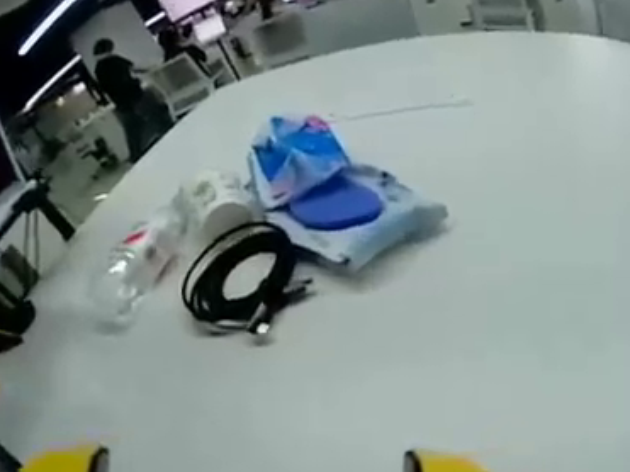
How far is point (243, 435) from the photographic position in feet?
0.649

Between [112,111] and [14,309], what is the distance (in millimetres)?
3843

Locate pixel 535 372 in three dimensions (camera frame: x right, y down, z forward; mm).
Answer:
(138, 73, 174)

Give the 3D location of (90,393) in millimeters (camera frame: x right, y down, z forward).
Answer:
(-209, 144, 261)

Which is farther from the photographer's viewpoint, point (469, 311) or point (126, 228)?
point (126, 228)

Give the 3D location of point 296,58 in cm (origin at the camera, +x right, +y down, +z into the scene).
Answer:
(-8.2, -128.5, 233.7)

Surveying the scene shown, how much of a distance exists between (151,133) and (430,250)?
3800 mm

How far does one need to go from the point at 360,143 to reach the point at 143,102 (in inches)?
137.23

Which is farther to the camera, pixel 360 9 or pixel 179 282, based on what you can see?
pixel 360 9

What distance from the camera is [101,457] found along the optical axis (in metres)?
0.077

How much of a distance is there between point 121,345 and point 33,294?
1.149ft

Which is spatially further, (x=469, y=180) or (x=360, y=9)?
(x=360, y=9)

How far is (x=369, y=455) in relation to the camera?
16.8 cm

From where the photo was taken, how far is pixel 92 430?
22.6 centimetres

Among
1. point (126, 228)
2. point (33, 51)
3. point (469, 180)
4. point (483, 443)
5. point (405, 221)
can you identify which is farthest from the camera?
point (33, 51)

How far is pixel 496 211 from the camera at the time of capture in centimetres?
28.8

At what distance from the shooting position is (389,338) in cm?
22.6

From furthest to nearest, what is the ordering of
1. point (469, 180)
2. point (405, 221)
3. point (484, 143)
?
point (484, 143)
point (469, 180)
point (405, 221)

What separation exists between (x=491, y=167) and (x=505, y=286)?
162mm

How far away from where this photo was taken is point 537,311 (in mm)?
204

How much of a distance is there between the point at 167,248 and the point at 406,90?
46.7 cm

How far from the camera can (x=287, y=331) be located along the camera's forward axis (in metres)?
0.256

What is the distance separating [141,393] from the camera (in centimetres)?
24.6
